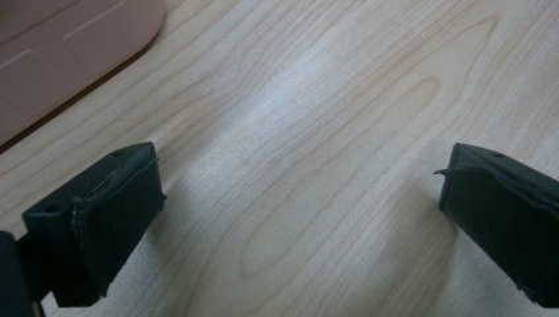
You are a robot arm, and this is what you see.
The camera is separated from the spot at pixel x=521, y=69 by 11.8 centimeters.
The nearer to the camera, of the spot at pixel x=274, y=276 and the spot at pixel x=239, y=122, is the spot at pixel x=274, y=276.
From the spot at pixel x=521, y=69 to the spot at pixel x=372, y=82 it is 6.4 centimeters.
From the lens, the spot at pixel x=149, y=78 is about 11.6 centimeters away.
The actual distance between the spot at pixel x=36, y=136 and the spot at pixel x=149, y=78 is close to 4.6 centimeters.
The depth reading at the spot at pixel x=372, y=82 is 11.5 centimeters.
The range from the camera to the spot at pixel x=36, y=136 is 10.6 centimeters.
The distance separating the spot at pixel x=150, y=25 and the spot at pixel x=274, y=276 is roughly 10.6 centimeters.
